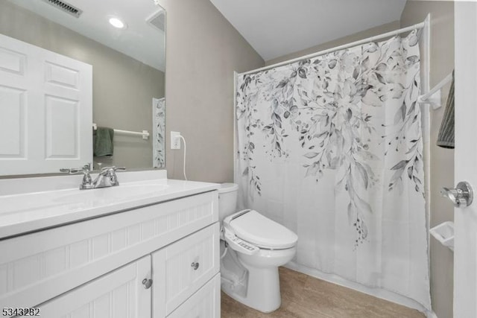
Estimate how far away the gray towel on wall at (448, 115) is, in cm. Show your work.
Opposite edges: (453, 70), (452, 148)
Physical size ≈ 26.4 cm
Size in pixels = √((453 − 452)² + (148 − 70)²) = 78 px
Focal length ≈ 200 px
Distance from the camera = focal length × physical size / size in pixels = 200 × 26.4 / 78 = 67.7 cm
